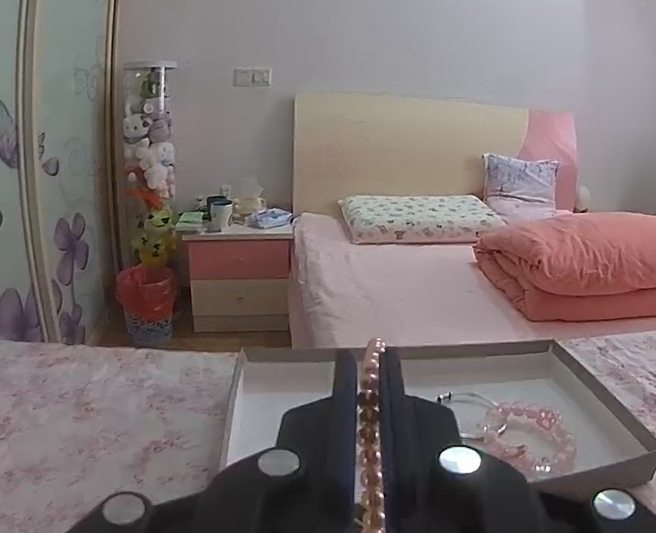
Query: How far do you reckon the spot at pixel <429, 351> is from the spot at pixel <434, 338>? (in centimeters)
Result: About 78 cm, straight-line.
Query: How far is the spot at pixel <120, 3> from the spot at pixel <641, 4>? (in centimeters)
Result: 291 cm
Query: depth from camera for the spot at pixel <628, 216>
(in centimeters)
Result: Estimated at 145 cm.
